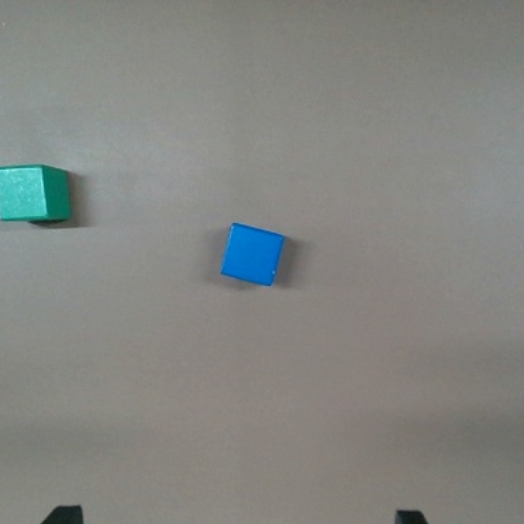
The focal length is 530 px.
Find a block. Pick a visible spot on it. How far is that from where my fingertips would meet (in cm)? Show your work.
Where the fingertips would meet: at (245, 523), depth ~ 16.4 cm
Block: at (253, 249), depth ~ 47.7 cm
Ahead = object depth - fingertip depth = 47.7 - 16.4 = 31.3 cm
Right of the fingertips ~ -1.3 cm
Down from the fingertips ~ -13.2 cm
Distance = sqrt(ahead**2 + right**2 + down**2) = sqrt(31.3**2 + (-1.3)**2 + (-13.2)**2) = 34.0 cm
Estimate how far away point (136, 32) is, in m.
0.512
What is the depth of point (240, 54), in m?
0.511
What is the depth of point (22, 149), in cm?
53.7
